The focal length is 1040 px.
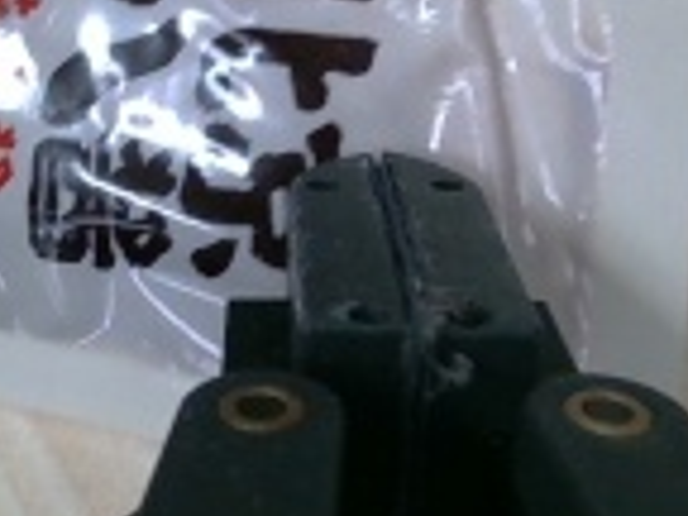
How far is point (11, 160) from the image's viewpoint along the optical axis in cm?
11.0

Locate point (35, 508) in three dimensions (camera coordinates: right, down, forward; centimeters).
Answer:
(-3.6, 2.9, 12.1)

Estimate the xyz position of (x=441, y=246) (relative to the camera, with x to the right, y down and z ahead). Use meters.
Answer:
(0.008, -0.001, 0.082)

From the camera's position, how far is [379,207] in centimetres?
8.7

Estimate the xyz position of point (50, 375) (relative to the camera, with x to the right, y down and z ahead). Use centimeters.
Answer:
(-3.5, 1.4, 12.3)

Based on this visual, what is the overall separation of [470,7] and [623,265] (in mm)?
31

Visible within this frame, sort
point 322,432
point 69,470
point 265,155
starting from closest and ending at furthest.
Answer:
point 322,432 → point 265,155 → point 69,470

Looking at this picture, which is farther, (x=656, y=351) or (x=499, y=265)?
(x=656, y=351)

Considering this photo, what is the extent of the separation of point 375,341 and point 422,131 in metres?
0.043

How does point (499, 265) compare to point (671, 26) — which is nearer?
point (499, 265)

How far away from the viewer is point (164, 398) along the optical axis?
0.391ft

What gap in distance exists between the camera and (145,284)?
4.34 inches

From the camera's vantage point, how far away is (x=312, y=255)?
8.1cm

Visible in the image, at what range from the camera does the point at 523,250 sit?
0.113 metres

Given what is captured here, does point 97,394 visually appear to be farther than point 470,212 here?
Yes

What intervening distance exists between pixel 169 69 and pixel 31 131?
0.017 metres

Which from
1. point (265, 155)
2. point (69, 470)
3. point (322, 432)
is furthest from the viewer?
point (69, 470)

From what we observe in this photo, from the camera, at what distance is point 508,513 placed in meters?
0.077

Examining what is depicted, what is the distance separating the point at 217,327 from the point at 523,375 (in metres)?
0.042

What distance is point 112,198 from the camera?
0.108 m

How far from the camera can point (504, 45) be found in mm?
113

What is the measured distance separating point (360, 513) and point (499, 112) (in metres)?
0.052

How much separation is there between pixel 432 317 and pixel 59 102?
0.054 metres
